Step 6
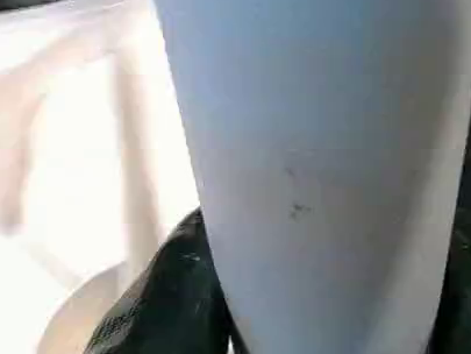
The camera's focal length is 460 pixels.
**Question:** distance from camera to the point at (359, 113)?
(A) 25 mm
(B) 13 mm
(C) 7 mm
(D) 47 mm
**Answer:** (D)

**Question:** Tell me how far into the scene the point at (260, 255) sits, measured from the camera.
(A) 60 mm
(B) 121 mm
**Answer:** (A)

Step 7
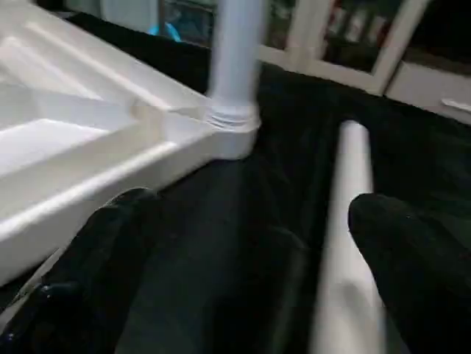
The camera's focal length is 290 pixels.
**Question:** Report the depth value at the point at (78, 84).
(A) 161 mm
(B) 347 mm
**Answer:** (B)

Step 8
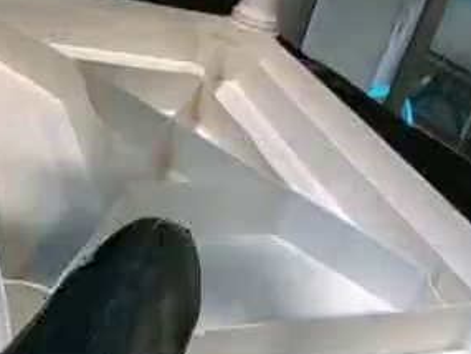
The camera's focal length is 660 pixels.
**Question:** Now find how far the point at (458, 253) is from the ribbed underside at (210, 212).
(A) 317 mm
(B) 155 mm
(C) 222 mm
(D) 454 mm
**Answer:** (B)

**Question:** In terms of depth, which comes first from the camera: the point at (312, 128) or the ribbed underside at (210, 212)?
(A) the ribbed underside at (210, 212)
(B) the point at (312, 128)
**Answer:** (A)

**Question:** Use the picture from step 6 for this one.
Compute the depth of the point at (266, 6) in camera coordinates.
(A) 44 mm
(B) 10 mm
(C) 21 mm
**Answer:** (A)

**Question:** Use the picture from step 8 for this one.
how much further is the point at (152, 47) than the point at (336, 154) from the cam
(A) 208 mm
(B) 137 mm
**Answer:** (B)

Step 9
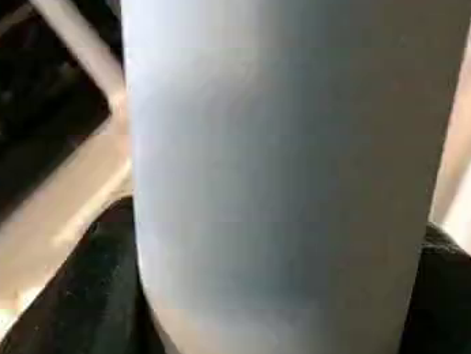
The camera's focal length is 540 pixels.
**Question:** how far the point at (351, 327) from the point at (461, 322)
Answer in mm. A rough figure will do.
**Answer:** 13 mm

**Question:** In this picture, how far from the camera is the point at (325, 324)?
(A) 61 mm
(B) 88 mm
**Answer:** (A)

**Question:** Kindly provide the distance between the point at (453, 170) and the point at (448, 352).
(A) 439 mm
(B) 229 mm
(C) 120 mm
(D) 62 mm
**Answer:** (B)

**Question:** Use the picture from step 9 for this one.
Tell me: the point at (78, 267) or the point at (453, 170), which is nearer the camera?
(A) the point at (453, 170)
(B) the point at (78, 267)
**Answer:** (B)

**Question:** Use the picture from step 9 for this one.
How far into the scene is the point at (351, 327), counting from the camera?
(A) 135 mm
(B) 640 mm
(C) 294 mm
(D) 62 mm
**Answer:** (D)

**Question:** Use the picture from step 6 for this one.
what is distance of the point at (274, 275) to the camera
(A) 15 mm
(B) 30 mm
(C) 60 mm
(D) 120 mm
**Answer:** (C)

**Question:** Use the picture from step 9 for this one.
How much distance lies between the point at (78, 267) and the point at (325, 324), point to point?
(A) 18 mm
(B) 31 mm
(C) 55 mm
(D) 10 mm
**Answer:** (B)

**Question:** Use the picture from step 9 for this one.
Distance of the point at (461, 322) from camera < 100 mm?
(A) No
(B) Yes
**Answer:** (B)

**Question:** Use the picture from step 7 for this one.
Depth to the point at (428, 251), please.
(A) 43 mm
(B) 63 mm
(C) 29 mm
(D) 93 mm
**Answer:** (B)

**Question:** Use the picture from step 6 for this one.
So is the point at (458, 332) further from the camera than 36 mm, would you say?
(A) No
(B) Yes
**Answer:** (B)

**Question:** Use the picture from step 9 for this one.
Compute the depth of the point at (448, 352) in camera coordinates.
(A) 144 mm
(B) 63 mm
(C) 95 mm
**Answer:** (B)

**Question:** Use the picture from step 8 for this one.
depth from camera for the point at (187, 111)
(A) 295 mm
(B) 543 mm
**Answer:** (B)

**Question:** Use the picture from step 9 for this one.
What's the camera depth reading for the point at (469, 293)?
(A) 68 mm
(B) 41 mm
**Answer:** (A)

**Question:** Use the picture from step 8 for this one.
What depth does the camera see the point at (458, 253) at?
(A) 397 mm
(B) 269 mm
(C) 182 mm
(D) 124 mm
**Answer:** (A)

